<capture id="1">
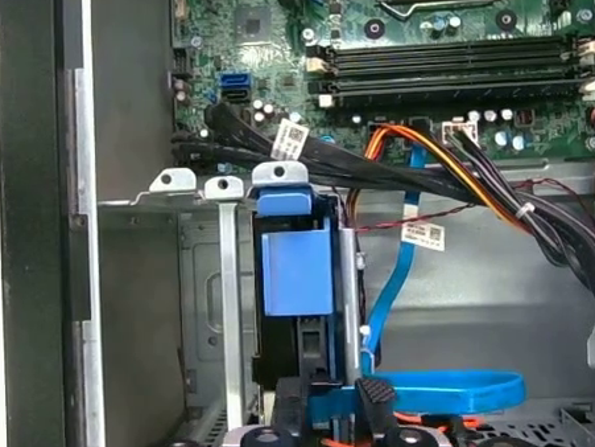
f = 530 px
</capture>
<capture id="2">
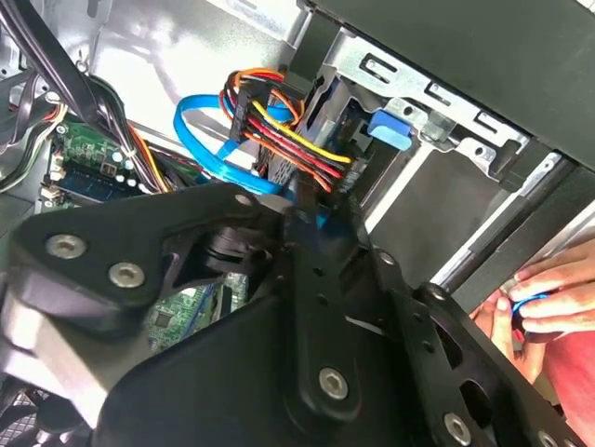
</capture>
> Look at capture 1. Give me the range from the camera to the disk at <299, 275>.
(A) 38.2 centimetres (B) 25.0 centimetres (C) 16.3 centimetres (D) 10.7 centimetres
(C)
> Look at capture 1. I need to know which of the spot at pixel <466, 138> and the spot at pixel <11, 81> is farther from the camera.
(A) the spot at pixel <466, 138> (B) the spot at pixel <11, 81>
(A)
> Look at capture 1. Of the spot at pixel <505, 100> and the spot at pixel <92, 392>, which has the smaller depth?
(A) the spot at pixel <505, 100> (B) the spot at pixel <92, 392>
(B)
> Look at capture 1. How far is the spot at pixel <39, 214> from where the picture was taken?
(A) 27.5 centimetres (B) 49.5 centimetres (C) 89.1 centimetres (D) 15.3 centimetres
(D)
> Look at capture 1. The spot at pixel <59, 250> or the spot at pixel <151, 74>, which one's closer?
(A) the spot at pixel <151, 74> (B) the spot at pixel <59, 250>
(B)
